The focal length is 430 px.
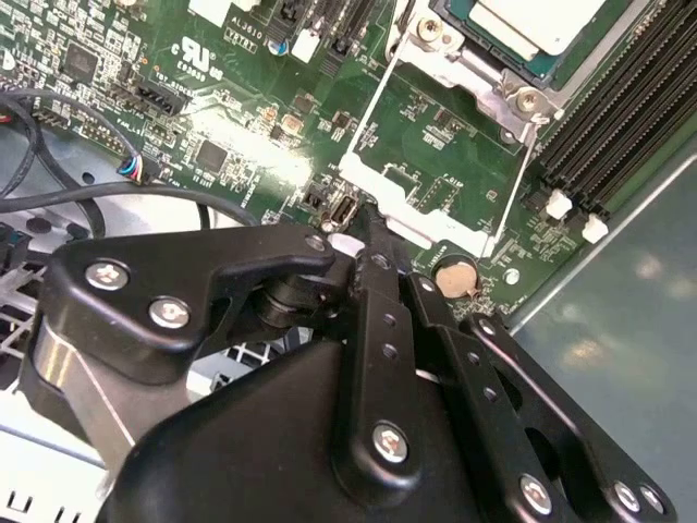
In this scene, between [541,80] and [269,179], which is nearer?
[541,80]

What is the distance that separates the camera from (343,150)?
18.0 cm

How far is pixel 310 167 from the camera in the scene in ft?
0.60

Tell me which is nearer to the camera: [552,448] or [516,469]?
[516,469]

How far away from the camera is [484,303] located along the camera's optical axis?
0.22 m

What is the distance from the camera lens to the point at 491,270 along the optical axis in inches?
8.13

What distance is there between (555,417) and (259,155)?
5.66 inches

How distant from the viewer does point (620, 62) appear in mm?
159

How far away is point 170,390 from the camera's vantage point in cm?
6.8

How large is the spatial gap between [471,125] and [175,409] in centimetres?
15.3

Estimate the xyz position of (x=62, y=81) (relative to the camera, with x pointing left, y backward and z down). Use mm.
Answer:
(112, -169, -71)

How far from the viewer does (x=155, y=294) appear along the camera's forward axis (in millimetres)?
71

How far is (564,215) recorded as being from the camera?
176 millimetres

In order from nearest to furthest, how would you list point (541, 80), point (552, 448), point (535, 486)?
point (535, 486), point (552, 448), point (541, 80)

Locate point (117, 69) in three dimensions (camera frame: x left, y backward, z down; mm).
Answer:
(89, -167, -74)

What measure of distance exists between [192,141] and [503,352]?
5.73 inches

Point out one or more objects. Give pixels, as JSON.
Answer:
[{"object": "cpu cover", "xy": [391, 184]}]

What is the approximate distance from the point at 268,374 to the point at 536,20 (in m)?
0.15
